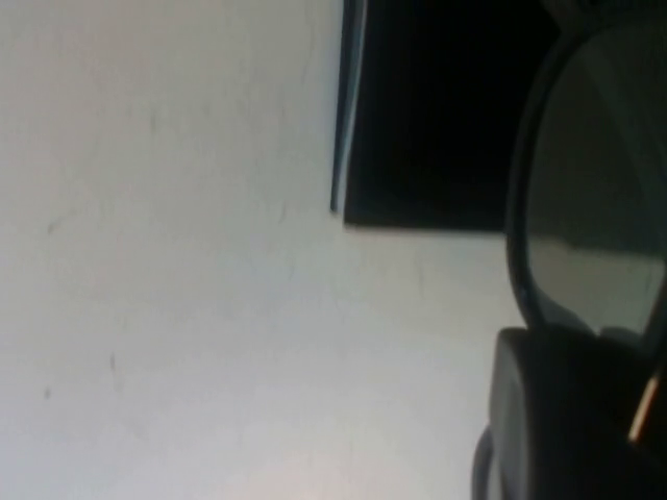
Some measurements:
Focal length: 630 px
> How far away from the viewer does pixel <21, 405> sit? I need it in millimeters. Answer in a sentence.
The distance between the lens and pixel <21, 405> is 235 millimeters.
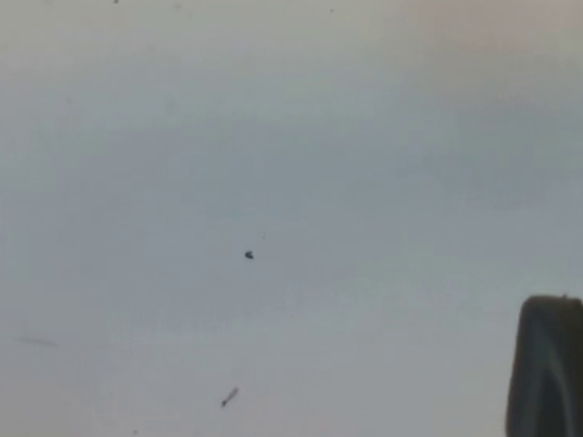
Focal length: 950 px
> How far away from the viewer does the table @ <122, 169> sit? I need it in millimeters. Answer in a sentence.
The distance between the lens and the table @ <122, 169> is 351 millimeters.
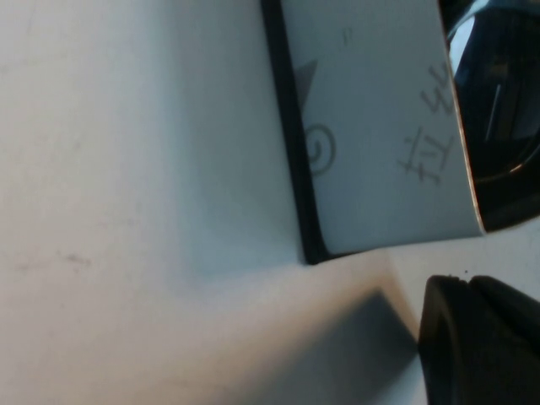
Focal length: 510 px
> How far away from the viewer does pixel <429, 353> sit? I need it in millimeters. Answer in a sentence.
The distance between the lens and pixel <429, 353> is 105 millimeters.
